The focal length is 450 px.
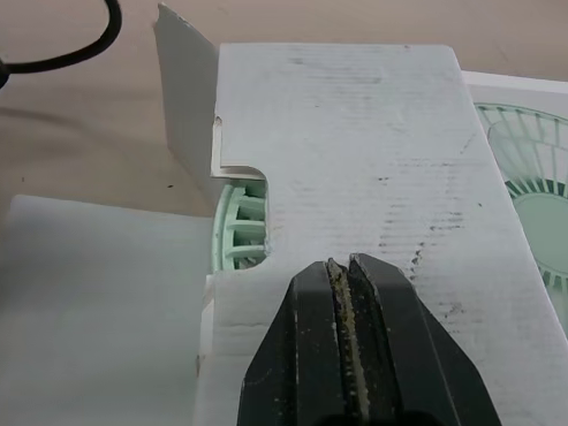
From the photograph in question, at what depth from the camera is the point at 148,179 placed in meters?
0.22

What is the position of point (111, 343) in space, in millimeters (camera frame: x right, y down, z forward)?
(-63, 48, 165)

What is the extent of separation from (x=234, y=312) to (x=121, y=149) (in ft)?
0.50

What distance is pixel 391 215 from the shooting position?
116 mm

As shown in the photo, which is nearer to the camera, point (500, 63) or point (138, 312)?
point (138, 312)

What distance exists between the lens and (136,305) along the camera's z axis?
176 millimetres

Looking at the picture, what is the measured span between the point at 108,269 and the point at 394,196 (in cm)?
12.3

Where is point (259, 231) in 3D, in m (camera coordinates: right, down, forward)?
(-0.006, 0.005, 0.115)

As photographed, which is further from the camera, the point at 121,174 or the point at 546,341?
the point at 121,174

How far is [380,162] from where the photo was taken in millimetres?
126

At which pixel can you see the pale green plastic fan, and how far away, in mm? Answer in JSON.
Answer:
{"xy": [242, 217], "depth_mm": 119}

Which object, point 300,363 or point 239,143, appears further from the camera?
point 239,143

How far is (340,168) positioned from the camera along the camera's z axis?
12.4cm

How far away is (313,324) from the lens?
6.9 cm

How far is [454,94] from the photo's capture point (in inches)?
5.82

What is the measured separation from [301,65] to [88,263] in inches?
4.54

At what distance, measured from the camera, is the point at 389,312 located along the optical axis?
70 millimetres

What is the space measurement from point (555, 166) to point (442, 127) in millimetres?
38
